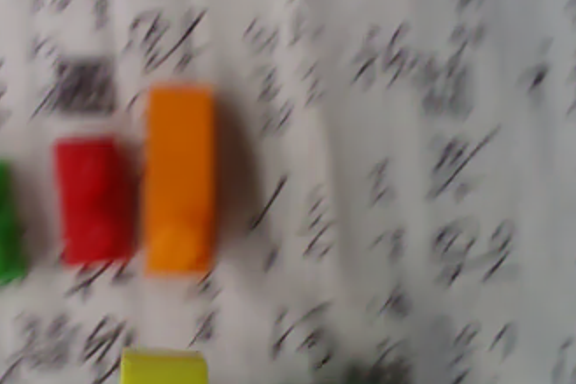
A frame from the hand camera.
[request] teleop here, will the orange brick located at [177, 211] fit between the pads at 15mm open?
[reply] no
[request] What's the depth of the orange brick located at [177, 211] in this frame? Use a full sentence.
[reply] The z-distance from the camera to the orange brick located at [177, 211] is 367mm.
